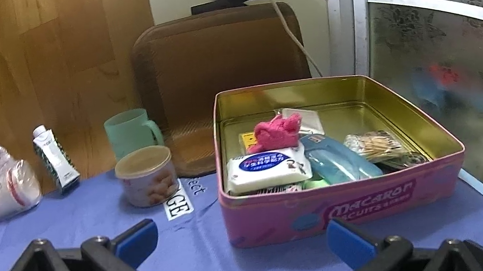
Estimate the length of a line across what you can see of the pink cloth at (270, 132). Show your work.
Actual span ≈ 6.6 cm
Opposite edges: (254, 135), (300, 128)
Span in pixels = √((300 − 254)² + (135 − 128)²) = 47 px
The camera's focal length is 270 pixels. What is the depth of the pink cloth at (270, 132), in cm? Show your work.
Depth = focal length × actual span / span in pixels = 270 × 6.6 / 47 = 37.9 cm
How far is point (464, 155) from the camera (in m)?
0.243
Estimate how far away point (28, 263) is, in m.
0.066
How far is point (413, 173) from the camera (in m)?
0.239
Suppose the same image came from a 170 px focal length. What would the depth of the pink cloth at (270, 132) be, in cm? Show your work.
Depth = focal length × actual span / span in pixels = 170 × 6.6 / 47 = 23.9 cm
